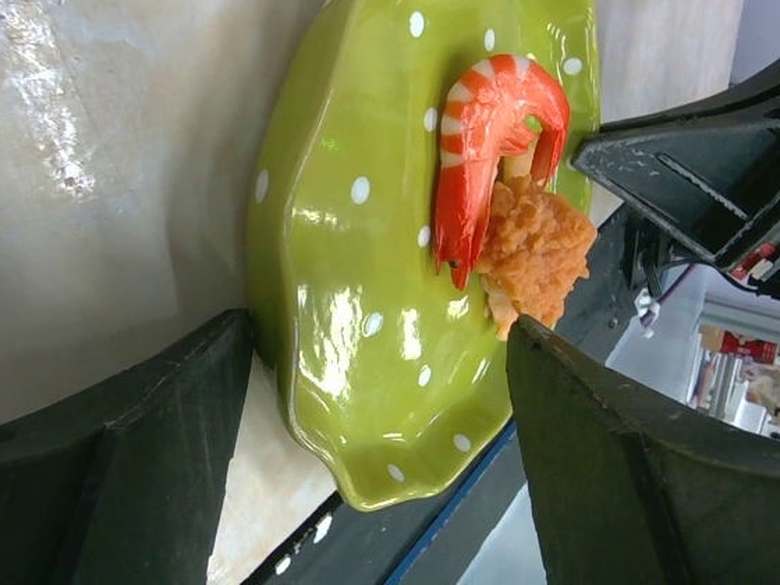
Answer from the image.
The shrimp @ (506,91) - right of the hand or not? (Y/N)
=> Y
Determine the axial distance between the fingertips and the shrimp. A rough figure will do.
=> Roughly 7 cm.
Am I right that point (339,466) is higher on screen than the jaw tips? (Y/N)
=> N.
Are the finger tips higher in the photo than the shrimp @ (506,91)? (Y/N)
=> N.
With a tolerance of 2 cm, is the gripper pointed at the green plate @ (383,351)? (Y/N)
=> N
